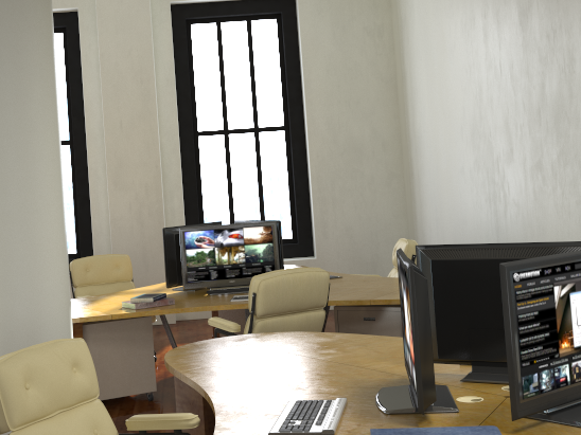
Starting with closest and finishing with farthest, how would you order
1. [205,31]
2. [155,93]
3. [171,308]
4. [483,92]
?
[171,308] < [483,92] < [155,93] < [205,31]

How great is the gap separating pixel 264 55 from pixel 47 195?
1507 cm

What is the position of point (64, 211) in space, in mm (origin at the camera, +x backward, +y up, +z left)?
(-5149, 34, 1261)

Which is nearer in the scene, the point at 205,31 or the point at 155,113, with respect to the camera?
the point at 155,113

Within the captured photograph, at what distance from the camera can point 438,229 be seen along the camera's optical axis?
10.5 m

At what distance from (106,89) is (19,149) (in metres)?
6.47

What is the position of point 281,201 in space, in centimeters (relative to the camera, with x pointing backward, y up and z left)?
(-1984, 34, 21)

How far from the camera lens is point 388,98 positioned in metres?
11.8

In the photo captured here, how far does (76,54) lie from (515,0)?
236 inches

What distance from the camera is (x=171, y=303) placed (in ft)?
23.3

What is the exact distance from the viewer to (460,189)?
9.53 metres

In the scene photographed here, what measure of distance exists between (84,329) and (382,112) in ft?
19.5

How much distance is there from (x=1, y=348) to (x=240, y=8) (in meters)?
7.68

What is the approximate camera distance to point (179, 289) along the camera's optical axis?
808 centimetres

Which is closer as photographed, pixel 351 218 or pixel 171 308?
pixel 171 308

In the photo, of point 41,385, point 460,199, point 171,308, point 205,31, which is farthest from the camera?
point 205,31

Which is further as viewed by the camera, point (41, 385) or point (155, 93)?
point (155, 93)

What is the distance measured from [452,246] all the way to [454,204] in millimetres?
5784

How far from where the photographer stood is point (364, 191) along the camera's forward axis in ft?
38.8

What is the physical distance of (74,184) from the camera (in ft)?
38.5

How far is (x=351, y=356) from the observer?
4670mm

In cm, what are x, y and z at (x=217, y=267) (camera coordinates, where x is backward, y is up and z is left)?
(-768, -40, 60)

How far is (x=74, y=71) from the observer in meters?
11.6
